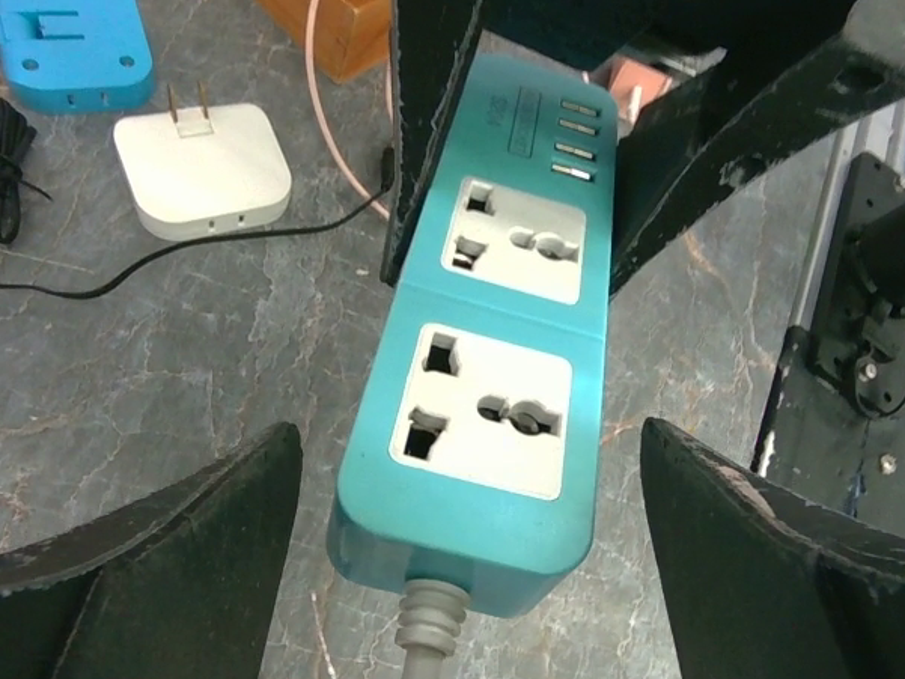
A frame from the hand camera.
Lowering the maximum range of a depth filter until one of the teal power strip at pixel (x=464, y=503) or the white plug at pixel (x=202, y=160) is dropped, which goes first? Answer in JSON. Answer: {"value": "the white plug"}
When passing the teal power strip over to the white plug, does the object travel leftward in the photo? Answer in JSON. Answer: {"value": "yes"}
Which way must the camera pan, left or right, for the white plug to leave the frame without ever passing the middle? Answer in JSON. Answer: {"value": "right"}
Using a camera frame where z increases straight out from the lens, is the z value of the white plug smaller than that of the teal power strip? Answer in JSON. Answer: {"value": "no"}
